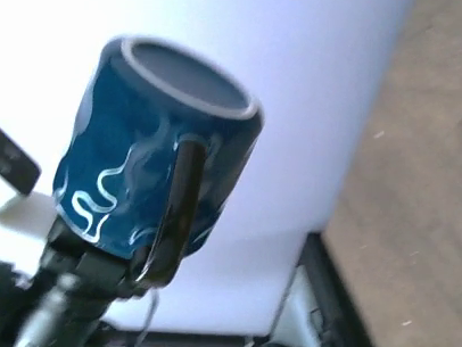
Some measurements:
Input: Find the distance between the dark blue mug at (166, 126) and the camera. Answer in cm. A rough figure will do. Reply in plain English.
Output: The dark blue mug at (166, 126) lies at roughly 19 centimetres from the camera.
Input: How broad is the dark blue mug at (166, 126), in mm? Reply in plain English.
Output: The breadth of the dark blue mug at (166, 126) is about 78 millimetres.
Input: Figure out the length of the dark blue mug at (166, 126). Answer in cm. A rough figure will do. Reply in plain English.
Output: Measured end to end, the dark blue mug at (166, 126) is approximately 11 centimetres.
